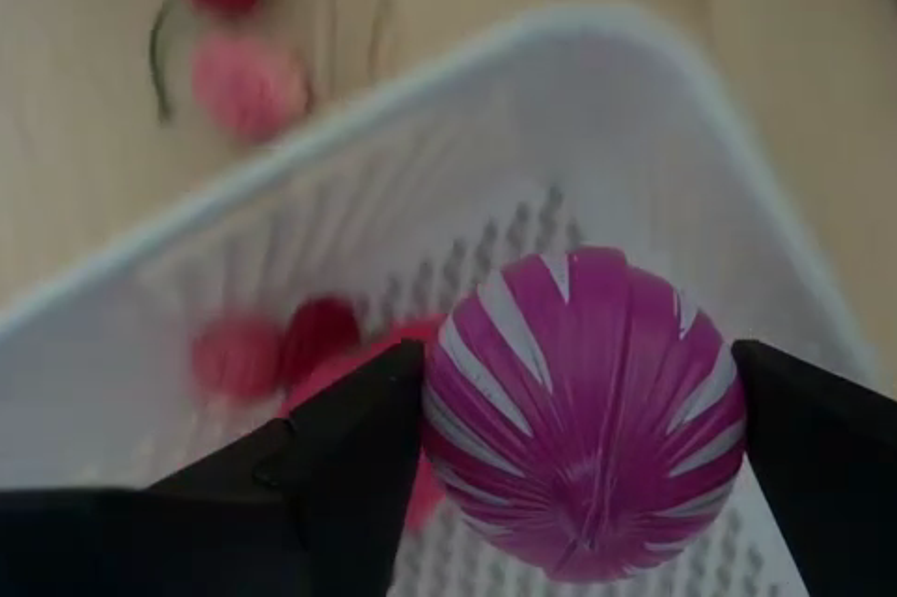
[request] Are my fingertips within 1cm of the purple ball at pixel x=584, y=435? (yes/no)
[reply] no
